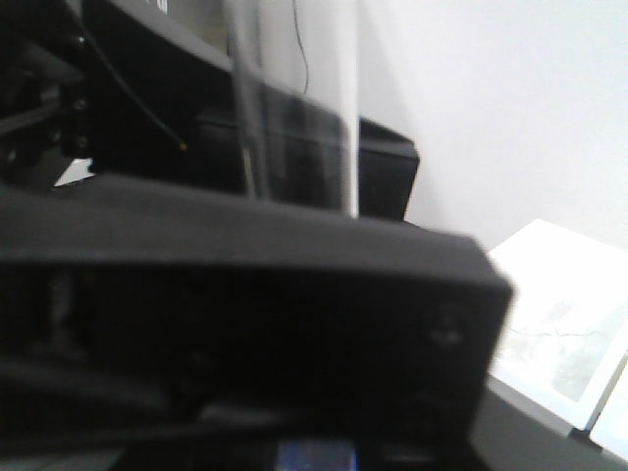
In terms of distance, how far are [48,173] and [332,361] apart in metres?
0.12

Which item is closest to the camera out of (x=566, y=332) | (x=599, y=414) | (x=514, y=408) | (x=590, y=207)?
(x=514, y=408)

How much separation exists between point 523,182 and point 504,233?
3.23 inches

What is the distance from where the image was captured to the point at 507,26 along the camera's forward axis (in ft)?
2.08

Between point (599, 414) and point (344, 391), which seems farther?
point (599, 414)

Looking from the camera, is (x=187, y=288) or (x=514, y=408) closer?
(x=187, y=288)

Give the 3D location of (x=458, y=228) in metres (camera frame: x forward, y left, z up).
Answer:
(0.760, -0.227, -0.011)

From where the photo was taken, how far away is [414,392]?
62 mm

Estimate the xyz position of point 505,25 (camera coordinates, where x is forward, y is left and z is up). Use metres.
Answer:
(0.635, -0.250, 0.256)

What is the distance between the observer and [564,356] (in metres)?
0.52

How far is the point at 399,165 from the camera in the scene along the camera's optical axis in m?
0.12

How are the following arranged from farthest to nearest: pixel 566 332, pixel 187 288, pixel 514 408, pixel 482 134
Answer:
pixel 482 134 → pixel 566 332 → pixel 514 408 → pixel 187 288

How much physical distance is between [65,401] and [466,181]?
726 millimetres

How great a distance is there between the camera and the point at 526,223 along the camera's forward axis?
687 millimetres

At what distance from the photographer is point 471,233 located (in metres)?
0.74

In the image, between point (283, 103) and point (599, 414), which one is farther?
point (599, 414)

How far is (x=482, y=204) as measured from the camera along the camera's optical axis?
72.2 cm

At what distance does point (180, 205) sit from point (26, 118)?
0.292 feet

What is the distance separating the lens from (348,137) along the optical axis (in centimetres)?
8.7

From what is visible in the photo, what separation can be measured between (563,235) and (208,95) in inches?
25.29

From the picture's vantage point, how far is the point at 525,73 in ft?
2.08

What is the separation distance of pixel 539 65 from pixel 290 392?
668 mm

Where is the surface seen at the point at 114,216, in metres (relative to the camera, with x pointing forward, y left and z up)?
(0.058, 0.024, 0.001)
